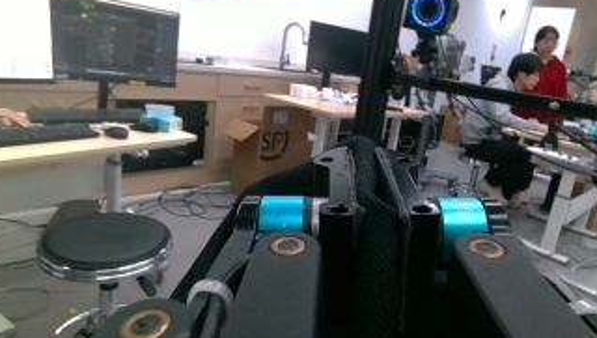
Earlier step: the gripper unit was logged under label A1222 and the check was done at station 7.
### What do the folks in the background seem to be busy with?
They seem to be working on something at a table, with one seated and the other standing beside.

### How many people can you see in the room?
There are two people in the room.

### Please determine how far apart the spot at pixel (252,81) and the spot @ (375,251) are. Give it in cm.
The segment joining the spot at pixel (252,81) and the spot @ (375,251) has a length of 298 cm.

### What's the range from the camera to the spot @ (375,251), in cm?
The depth of the spot @ (375,251) is 8 cm.

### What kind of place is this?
It looks like a lab or workshop-style office with desks, monitors and equipment.

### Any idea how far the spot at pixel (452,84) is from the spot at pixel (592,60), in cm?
The distance separating the spot at pixel (452,84) and the spot at pixel (592,60) is roughly 485 cm.

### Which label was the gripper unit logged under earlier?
The gripper unit was logged under label A1222.

